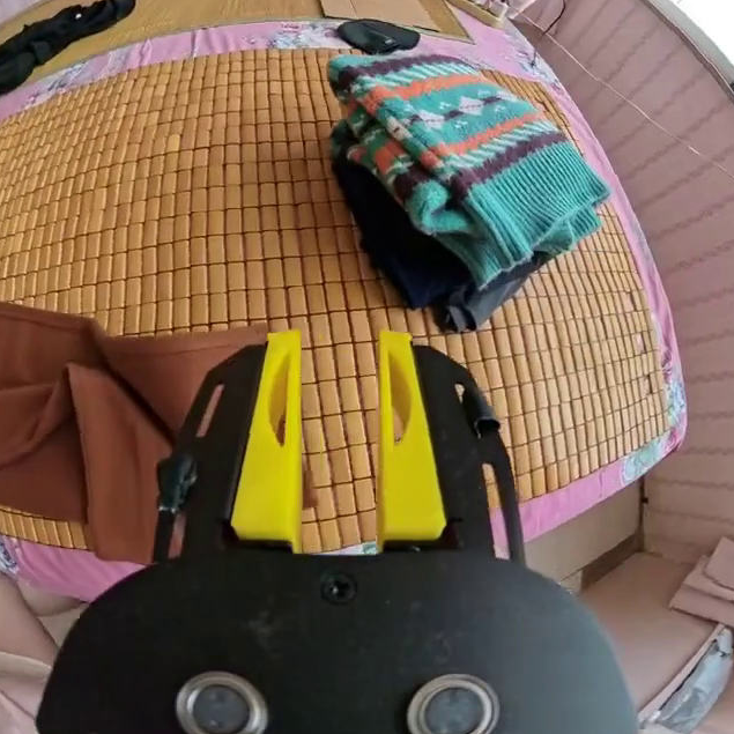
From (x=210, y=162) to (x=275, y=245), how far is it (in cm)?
16.3

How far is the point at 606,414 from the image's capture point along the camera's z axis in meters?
0.420

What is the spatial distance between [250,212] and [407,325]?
0.237 m

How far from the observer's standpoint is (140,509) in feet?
0.889

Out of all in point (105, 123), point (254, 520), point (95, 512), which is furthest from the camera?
point (105, 123)

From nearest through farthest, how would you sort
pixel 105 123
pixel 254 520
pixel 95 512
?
pixel 254 520 → pixel 95 512 → pixel 105 123

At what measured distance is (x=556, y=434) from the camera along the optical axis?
39.6 cm

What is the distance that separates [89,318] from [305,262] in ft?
0.895

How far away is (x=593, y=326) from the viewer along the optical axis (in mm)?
435

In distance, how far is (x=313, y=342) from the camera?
34.8cm

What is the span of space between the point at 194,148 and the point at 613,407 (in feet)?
2.393

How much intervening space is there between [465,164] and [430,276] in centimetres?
12.3

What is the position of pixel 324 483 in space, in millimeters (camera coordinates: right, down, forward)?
(-44, 125, 334)

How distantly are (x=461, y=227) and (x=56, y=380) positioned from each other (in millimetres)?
483

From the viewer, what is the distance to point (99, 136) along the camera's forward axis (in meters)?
0.313

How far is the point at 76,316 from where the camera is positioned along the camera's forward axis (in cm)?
29.0

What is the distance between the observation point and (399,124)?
251mm

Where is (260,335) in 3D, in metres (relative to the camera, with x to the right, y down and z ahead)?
(-0.114, -0.033, 0.335)

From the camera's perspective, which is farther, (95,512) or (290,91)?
(290,91)

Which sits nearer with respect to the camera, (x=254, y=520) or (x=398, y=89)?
(x=254, y=520)

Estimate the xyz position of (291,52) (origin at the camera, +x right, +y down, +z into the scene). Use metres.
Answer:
(-0.126, -0.561, 0.398)

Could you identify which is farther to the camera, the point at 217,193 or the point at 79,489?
the point at 217,193

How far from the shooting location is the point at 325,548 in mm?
325
